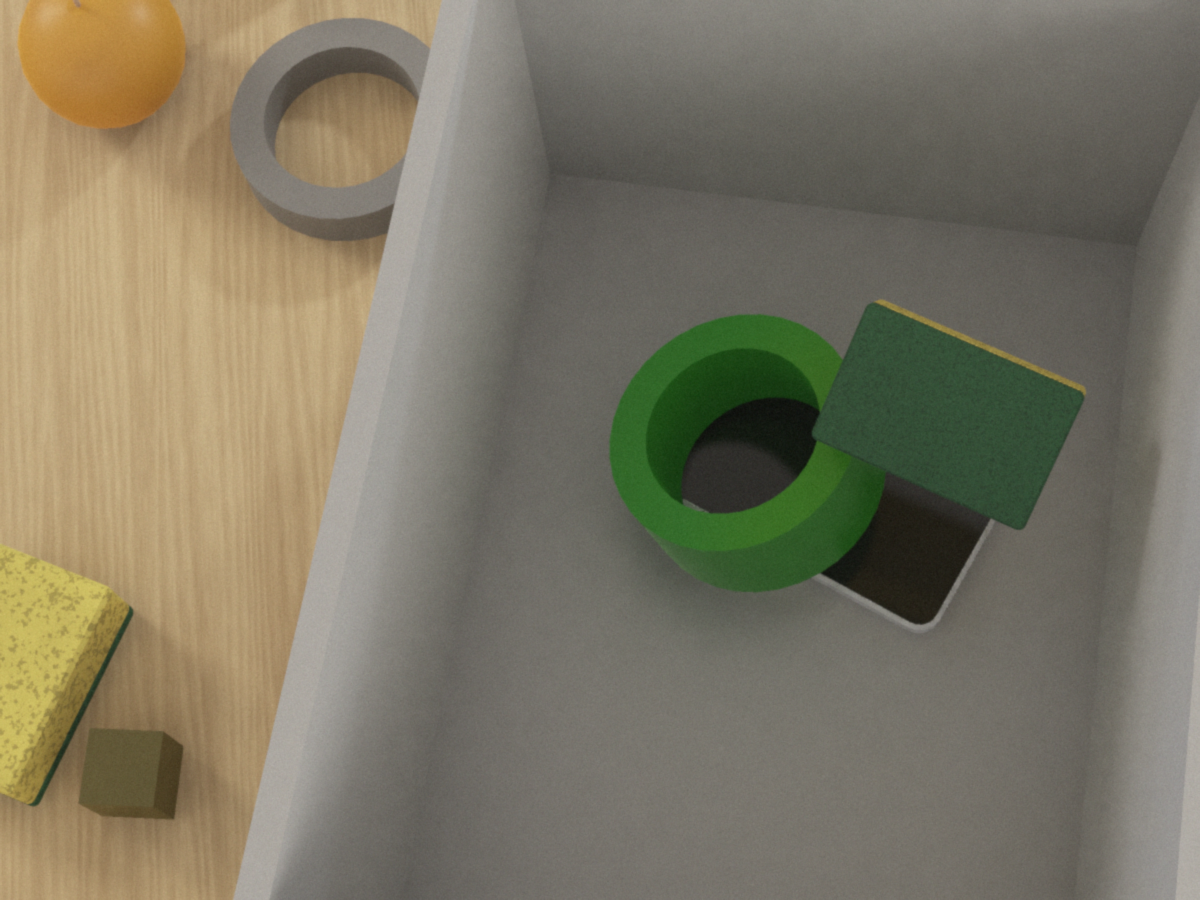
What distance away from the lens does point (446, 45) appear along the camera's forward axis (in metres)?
0.724

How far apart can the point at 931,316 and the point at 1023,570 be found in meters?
0.127

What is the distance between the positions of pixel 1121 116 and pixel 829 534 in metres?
0.209

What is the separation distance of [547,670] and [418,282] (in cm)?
22.6

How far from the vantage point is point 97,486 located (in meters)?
0.912

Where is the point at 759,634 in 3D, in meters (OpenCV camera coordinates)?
(0.070, 0.081, 0.862)

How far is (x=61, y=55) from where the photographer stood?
915 mm

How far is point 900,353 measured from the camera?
761 millimetres

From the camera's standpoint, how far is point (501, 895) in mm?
832

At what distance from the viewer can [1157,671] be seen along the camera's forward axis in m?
0.692

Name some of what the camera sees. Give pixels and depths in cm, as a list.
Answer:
- block (131, 773): 83.2 cm

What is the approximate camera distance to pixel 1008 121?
827 millimetres

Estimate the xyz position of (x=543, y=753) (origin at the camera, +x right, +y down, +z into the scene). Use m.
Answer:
(-0.024, 0.131, 0.851)

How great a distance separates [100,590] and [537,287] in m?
0.243

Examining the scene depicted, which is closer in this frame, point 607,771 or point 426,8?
point 607,771

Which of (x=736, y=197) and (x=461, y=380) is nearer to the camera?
(x=461, y=380)

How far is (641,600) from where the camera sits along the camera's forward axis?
2.859ft

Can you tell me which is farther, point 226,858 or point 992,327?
point 992,327
